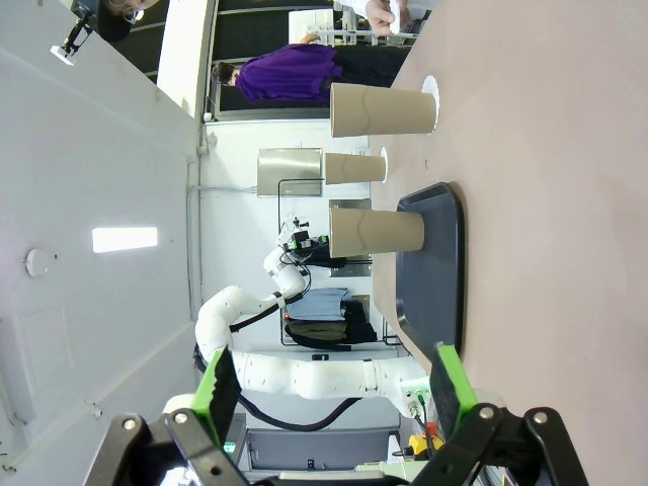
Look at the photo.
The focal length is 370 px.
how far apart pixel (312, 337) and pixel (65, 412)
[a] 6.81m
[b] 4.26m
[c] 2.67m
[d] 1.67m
[c] 2.67m
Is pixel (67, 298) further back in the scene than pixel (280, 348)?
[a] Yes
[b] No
[b] No
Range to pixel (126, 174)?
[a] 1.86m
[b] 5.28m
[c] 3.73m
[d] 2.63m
[d] 2.63m
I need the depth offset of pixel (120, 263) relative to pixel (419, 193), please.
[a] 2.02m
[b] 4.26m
[a] 2.02m
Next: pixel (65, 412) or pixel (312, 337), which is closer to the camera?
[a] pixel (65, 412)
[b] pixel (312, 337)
[a] pixel (65, 412)
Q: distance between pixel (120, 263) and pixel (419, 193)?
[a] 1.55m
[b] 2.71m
[b] 2.71m
